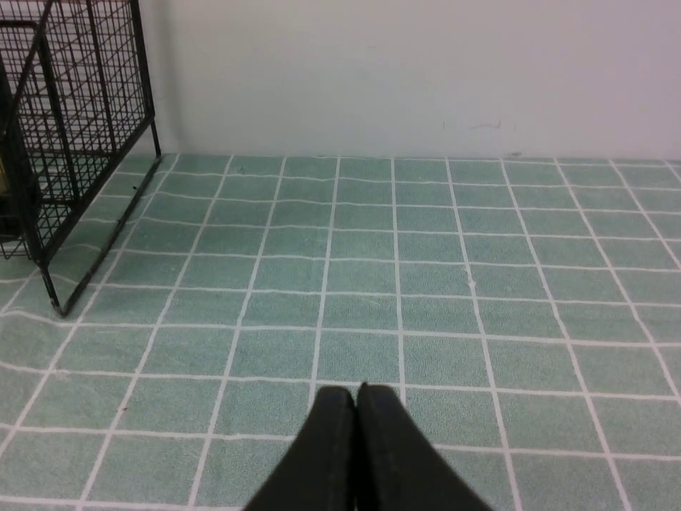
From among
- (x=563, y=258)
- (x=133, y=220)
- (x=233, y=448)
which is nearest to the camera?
(x=233, y=448)

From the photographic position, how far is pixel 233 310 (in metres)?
0.391

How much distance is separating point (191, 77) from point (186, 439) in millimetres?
335

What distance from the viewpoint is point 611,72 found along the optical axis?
521mm

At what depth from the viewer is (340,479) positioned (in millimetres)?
83

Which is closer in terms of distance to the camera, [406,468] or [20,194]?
[406,468]

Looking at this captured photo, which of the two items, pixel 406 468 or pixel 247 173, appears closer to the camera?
pixel 406 468

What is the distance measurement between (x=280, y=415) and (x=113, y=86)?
1.012ft

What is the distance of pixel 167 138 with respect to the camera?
0.572m

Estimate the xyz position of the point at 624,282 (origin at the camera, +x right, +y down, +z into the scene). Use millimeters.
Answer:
(181, 17, 414)

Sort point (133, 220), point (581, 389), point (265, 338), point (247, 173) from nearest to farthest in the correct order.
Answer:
point (581, 389), point (265, 338), point (133, 220), point (247, 173)

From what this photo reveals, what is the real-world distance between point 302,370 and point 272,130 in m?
0.278

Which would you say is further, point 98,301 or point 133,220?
point 133,220

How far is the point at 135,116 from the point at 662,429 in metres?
0.432

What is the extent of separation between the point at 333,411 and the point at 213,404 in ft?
0.787

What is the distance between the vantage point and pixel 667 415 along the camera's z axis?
322 mm

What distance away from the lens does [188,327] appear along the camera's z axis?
378mm

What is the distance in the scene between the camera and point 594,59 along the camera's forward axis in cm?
51.5

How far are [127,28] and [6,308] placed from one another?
0.759ft

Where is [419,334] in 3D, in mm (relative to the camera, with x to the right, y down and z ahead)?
(46, 46, 373)

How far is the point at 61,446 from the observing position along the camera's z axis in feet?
0.999

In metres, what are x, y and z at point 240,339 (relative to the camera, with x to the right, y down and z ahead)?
(-0.058, 0.049, 0.369)

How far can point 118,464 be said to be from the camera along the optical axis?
29.7cm
